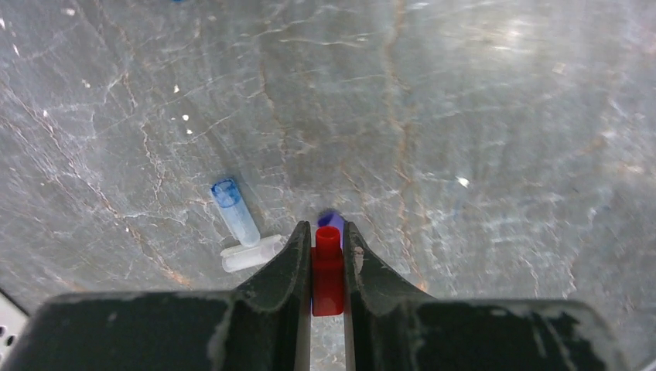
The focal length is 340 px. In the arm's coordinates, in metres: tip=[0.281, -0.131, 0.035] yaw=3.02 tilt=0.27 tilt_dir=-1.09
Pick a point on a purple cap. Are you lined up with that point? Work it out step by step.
Purple cap: at (331, 218)
Where the gripper would land: (337, 192)
Offset right in the picture ≈ -0.003 m
Offset up in the picture ≈ -0.016 m
Picture right, in the arm's axes = (cos(yaw), sin(yaw)) = (cos(3.02), sin(3.02)) = (-0.993, 0.121)
Picture up, in the arm's axes = (-sin(yaw), cos(yaw)) = (-0.121, -0.993)
Move = offset right · picture right + offset up · picture up = -0.003 · (-0.993, 0.121) + (-0.016) · (-0.121, -0.993) = (0.005, 0.016) m
Goal = tip + move = (0.281, -0.131) + (0.005, 0.016) = (0.286, -0.115) m
Distance to move = √(0.005² + 0.016²) = 0.017 m
Lined up (within 0.02 m)? 0.017 < 0.02, so yes
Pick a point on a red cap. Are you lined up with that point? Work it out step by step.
Red cap: at (326, 253)
Where the gripper would land: (337, 192)
Offset right in the picture ≈ 0.003 m
Offset up in the picture ≈ 0.014 m (measured in the arm's xy plane; from this camera angle, the point appears below the landing spot)
Picture right, in the arm's axes = (cos(yaw), sin(yaw)) = (cos(3.02), sin(3.02)) = (-0.993, 0.121)
Picture up, in the arm's axes = (-sin(yaw), cos(yaw)) = (-0.121, -0.993)
Move = offset right · picture right + offset up · picture up = 0.003 · (-0.993, 0.121) + 0.014 · (-0.121, -0.993) = (-0.005, -0.014) m
Goal = tip + move = (0.281, -0.131) + (-0.005, -0.014) = (0.276, -0.145) m
Distance to move = √((-0.005)² + (-0.014)²) = 0.015 m
Lined up (within 0.02 m)? 0.015 < 0.02, so yes
